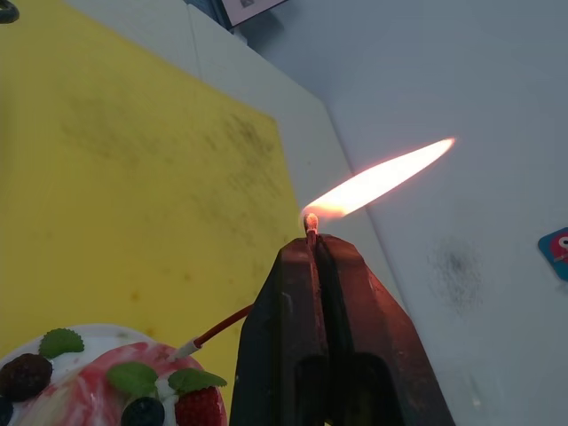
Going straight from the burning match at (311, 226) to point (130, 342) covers 0.142 meters.
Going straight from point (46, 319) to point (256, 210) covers 0.231 meters.
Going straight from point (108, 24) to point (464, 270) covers 0.607 meters.
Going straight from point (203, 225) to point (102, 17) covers 0.265 meters.
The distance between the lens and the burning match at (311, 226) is 0.106 meters.
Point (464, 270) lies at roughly 0.565 meters from the camera.
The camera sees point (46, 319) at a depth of 0.186 meters.
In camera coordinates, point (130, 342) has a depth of 0.191 meters.
